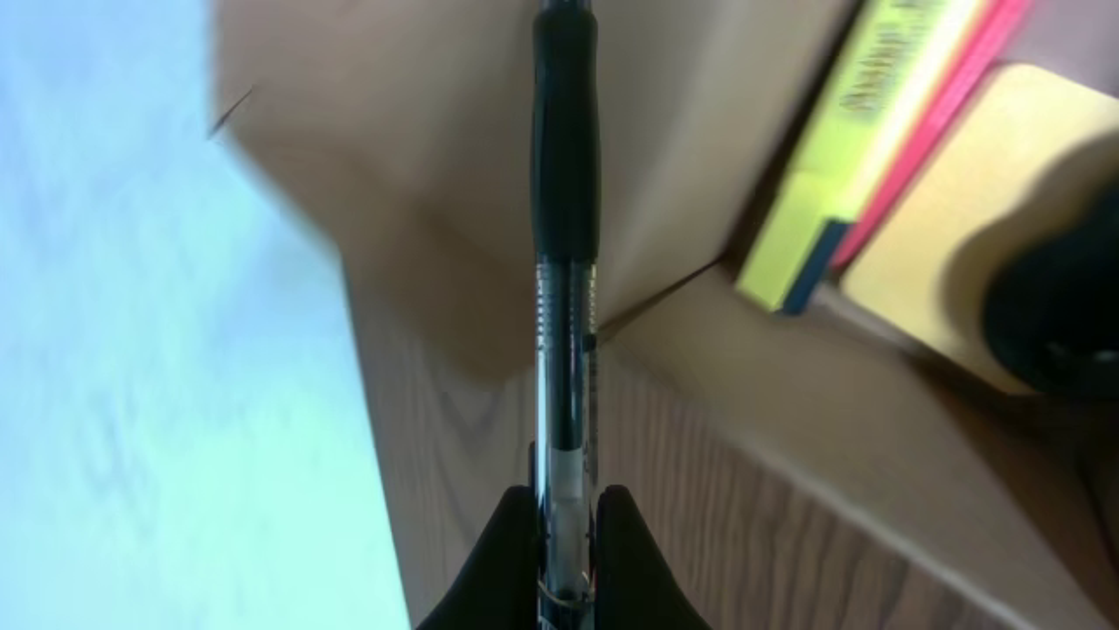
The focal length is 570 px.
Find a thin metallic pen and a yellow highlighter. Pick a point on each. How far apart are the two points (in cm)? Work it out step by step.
Thin metallic pen: at (572, 513), depth ~ 8.0 cm
Yellow highlighter: at (906, 37), depth ~ 14.4 cm
Gap in the image plane ~ 13.2 cm
Depth gap = 14.4 - 8.0 = 6.4 cm
Distance = sqrt(gap in the image plane**2 + depth gap**2) = sqrt(13.2**2 + 6.4**2) = 14.7 cm
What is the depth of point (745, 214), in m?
0.210
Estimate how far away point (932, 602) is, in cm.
22.0
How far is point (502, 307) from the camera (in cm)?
15.9
